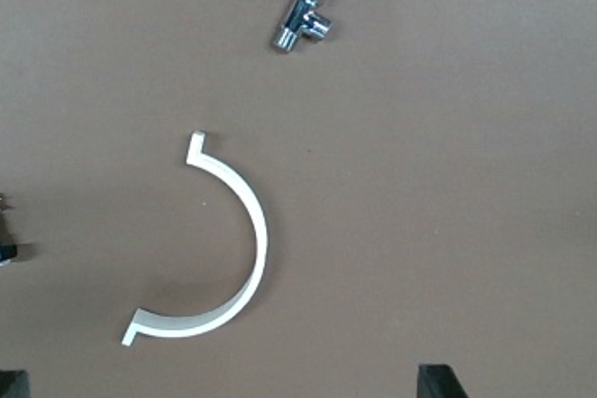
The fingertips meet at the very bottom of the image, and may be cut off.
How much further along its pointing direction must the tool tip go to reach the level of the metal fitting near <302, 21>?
380 millimeters

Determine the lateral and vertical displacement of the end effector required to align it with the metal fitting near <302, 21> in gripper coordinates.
right by 38 millimeters; up by 121 millimeters

